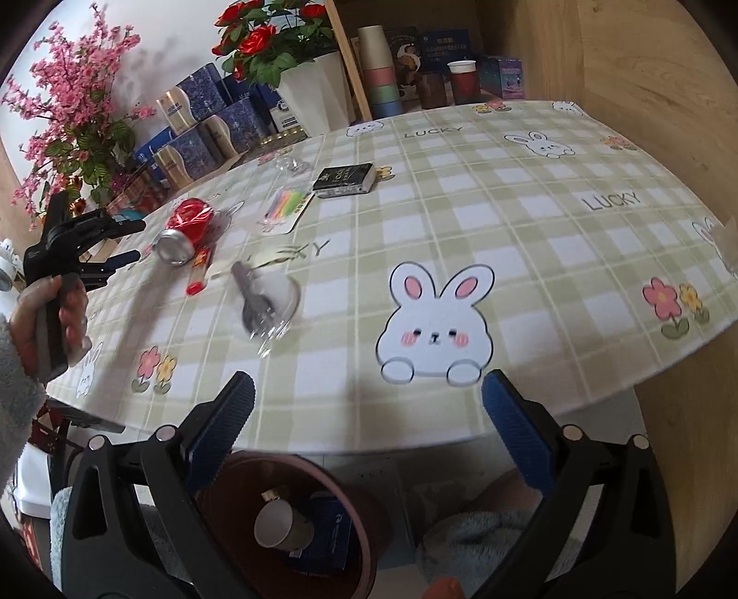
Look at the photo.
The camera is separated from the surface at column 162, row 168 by seventy centimetres.
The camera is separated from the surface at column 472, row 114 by forty-one centimetres.
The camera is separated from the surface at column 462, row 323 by seventeen centimetres.
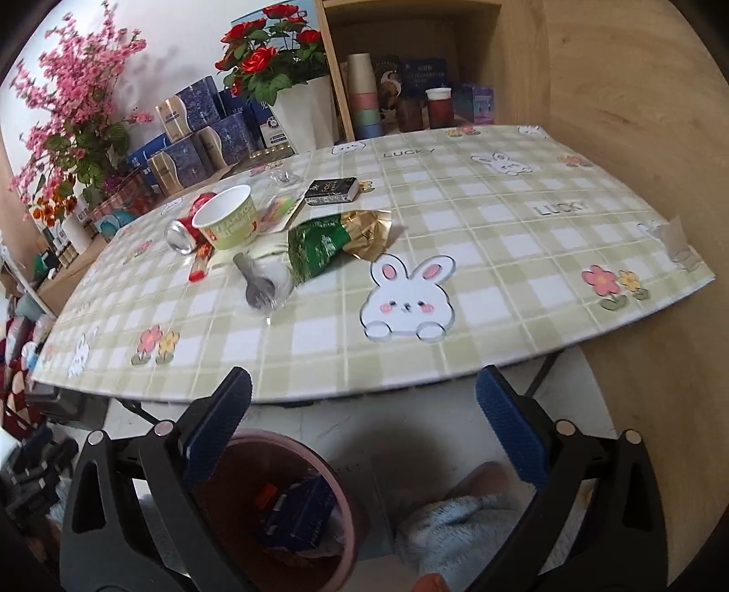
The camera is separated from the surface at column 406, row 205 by thirty-two centimetres.
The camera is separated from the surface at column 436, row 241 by twenty-six centimetres.
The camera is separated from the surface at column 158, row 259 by thirty-seven centimetres.
